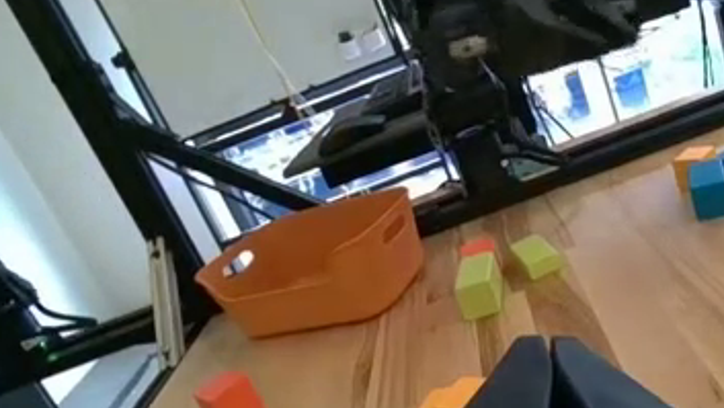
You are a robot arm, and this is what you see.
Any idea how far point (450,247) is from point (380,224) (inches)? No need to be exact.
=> 4 in
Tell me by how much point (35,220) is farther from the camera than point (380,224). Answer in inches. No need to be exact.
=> 107 in
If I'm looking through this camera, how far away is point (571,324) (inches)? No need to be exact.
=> 18 in
